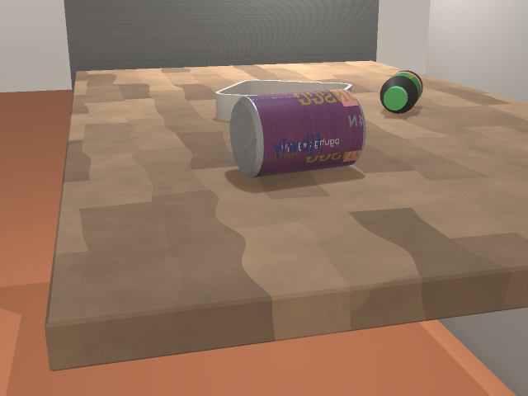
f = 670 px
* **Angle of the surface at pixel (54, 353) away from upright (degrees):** 0
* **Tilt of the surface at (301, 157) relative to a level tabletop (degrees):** 66
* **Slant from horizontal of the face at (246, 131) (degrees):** 90
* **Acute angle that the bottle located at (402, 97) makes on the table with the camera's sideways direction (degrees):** 71
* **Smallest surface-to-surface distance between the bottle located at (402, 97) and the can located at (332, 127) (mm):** 226
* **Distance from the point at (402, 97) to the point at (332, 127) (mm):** 302
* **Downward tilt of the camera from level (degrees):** 18
